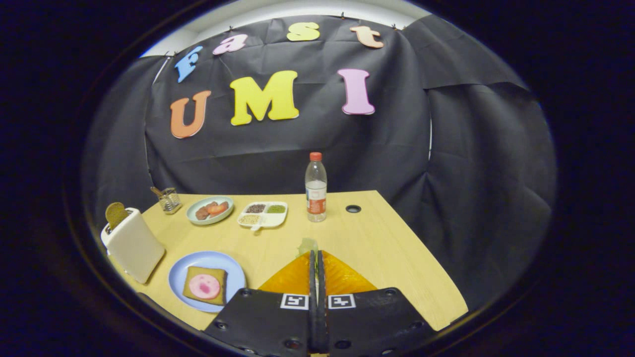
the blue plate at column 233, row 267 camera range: 25.5 cm
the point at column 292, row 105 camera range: 67.8 cm
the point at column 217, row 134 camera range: 67.1 cm
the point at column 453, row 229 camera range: 56.8 cm
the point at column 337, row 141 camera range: 75.5 cm
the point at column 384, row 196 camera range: 86.8 cm
